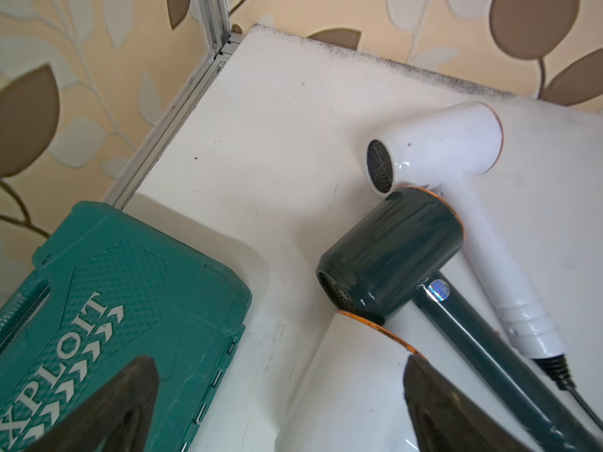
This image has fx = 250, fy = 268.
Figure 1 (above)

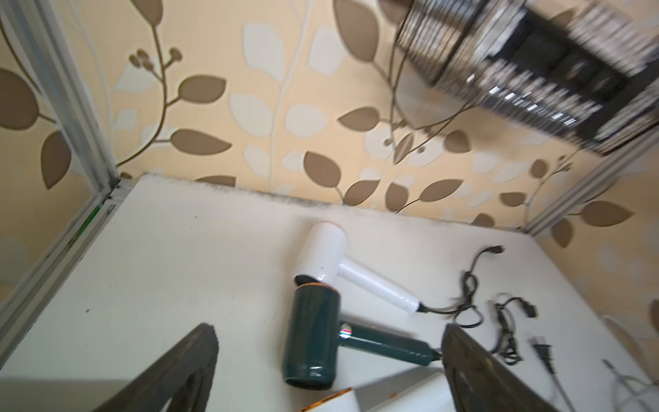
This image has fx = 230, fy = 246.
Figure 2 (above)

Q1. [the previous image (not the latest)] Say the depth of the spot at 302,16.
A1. Around 15.5 inches.

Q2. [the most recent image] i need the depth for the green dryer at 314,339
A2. Roughly 11.5 inches from the viewpoint.

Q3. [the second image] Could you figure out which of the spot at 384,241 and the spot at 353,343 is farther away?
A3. The spot at 384,241 is the more distant one.

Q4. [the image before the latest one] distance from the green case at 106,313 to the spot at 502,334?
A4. approx 13.8 inches

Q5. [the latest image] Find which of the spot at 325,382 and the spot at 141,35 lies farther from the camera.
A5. The spot at 141,35 sits farther back.

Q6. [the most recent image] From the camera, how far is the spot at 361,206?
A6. Somewhere near 23.8 inches.

